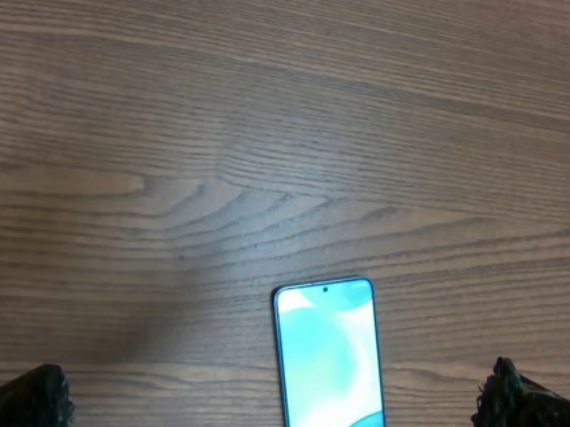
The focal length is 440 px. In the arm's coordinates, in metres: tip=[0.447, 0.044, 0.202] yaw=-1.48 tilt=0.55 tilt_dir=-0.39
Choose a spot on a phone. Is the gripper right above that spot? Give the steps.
Phone: pixel (325, 313)
Spot straight below the gripper: (198, 293)
Gap right in the image: about 0.089 m
Gap up in the image: about -0.015 m
Image right, in the arm's axes = (cos(yaw), sin(yaw)) = (cos(-1.48), sin(-1.48)) = (0.091, -0.996)
Image up, in the arm's axes = (-sin(yaw), cos(yaw)) = (0.996, 0.091)
Move = gap right * image right + gap up * image up = 0.089 * (0.091, -0.996) + (-0.015) * (0.996, 0.091) = (-0.007, -0.090) m
New position = tip + move = (0.447, 0.044) + (-0.007, -0.090) = (0.440, -0.046) m
Length of the move = sqrt((-0.007)^2 + (-0.090)^2) = 0.090 m
Lined up (within 0.02 m)? 0.090 >= 0.02, so no
